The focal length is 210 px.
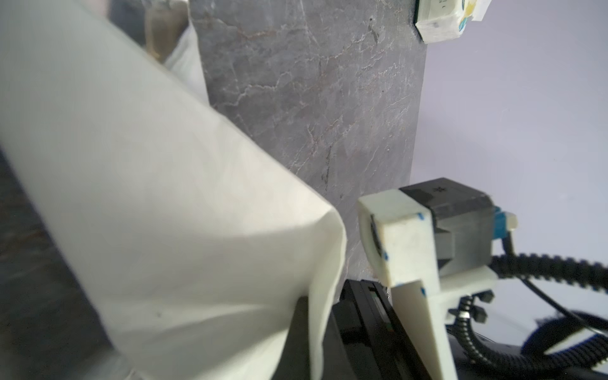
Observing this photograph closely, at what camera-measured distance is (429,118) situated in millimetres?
467

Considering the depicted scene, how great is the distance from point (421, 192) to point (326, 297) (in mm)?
58

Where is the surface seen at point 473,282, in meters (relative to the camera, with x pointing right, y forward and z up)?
(0.066, 0.084, -0.035)

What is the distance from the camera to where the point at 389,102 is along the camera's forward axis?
27.3cm

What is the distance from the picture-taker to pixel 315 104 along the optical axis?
5.92 inches

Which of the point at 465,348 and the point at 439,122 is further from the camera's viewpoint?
the point at 439,122

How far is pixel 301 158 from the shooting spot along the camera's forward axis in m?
0.148

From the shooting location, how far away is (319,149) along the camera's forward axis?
163 millimetres

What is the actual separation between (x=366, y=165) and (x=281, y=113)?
0.147 m

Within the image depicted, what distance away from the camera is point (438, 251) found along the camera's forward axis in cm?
8.1

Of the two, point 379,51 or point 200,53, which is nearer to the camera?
point 200,53

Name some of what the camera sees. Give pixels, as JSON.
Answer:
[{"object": "napkin", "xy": [164, 198]}]

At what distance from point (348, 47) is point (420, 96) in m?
0.321

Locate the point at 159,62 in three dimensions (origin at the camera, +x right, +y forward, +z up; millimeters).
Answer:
(-49, 71, 39)

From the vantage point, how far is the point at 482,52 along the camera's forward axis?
0.408 metres

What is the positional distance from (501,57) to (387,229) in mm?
522

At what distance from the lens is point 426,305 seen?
0.280 feet

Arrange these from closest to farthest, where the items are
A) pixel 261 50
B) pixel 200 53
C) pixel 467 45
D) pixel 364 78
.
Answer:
1. pixel 200 53
2. pixel 261 50
3. pixel 364 78
4. pixel 467 45
